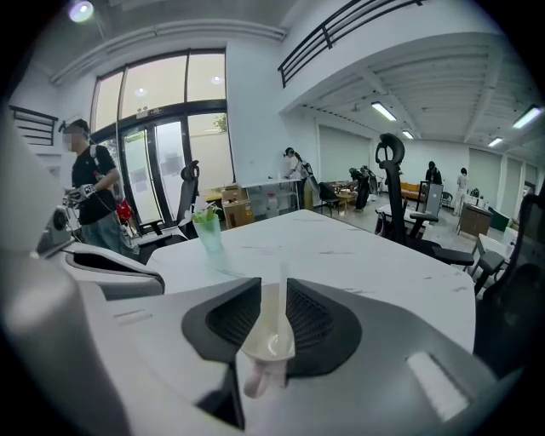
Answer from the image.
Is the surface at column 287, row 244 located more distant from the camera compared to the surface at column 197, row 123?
No.
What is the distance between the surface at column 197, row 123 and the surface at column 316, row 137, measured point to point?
2.95 metres.
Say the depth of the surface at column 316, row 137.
3.08 metres.
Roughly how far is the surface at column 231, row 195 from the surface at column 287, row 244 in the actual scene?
2.17 metres.
